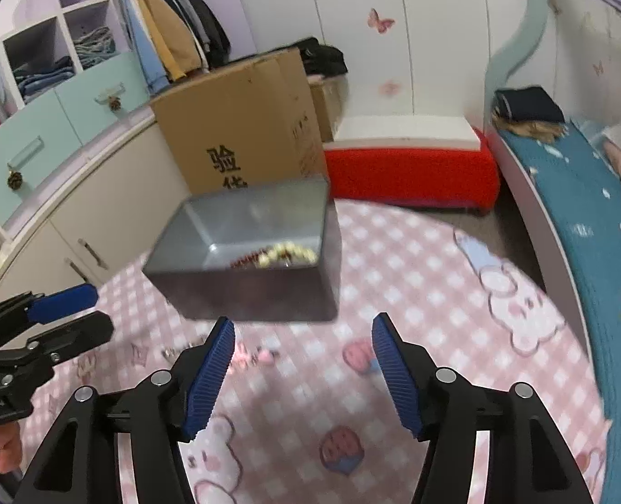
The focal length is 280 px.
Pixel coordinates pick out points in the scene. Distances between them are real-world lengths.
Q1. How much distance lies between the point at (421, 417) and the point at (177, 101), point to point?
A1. 36.8 inches.

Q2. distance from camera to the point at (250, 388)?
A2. 7.1 inches.

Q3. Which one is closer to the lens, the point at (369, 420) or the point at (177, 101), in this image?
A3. The point at (369, 420).

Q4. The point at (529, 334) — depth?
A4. 6.1 inches.

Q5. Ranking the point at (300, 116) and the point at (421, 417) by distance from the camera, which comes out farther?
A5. The point at (300, 116).

